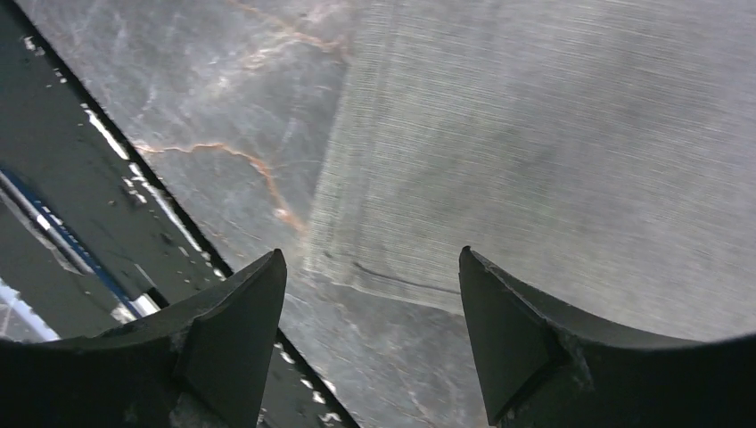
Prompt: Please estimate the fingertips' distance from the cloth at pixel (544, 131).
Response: 9 centimetres

